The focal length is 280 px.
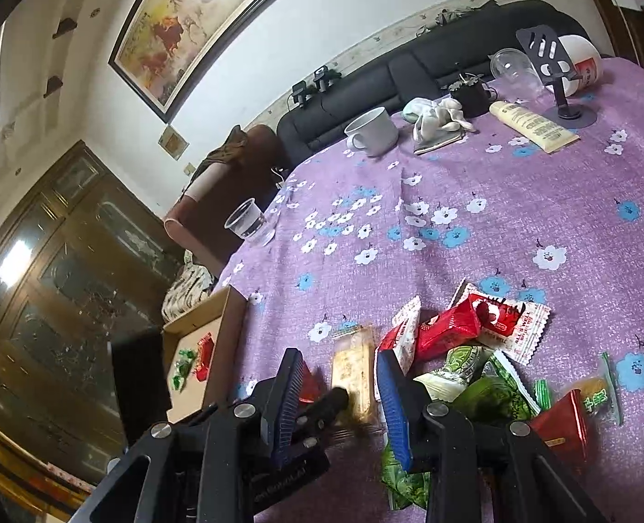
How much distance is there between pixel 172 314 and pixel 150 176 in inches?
62.26

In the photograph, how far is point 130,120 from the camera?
2084 mm

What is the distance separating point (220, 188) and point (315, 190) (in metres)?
1.083

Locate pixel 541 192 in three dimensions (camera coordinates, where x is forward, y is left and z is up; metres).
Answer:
(0.191, -0.193, 0.066)

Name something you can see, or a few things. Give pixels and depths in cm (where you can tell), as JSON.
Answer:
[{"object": "phone stand", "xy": [554, 76]}, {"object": "gold packet", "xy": [354, 372], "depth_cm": 19.8}]

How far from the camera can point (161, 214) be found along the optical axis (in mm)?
3088

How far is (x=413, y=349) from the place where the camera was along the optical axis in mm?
169

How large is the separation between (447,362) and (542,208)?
0.158 meters

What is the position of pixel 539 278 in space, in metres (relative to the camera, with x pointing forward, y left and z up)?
(0.154, -0.150, -0.009)

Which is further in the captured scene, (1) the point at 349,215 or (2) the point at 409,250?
(1) the point at 349,215

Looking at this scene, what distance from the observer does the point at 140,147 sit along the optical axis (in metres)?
2.341

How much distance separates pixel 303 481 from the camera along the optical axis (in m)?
0.113

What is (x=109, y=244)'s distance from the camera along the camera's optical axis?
8.358 feet

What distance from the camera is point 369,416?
0.167 metres

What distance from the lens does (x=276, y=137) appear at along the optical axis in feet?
6.026

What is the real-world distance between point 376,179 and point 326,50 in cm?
144.1

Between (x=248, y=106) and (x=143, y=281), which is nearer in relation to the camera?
(x=248, y=106)

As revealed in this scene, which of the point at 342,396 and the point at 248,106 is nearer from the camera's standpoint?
the point at 342,396
